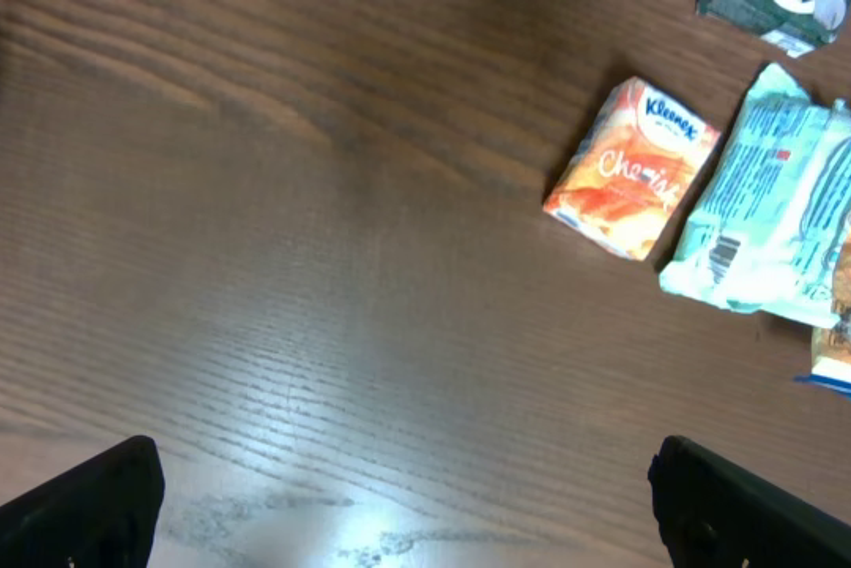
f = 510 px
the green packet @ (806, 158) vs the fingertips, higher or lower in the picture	higher
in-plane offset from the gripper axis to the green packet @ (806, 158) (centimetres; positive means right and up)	(19.1, 2.1)
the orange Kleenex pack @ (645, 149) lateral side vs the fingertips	right
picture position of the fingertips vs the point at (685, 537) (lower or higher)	higher
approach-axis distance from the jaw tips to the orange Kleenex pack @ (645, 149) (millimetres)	173
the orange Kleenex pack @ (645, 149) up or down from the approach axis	up
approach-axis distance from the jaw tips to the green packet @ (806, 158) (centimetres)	17.1
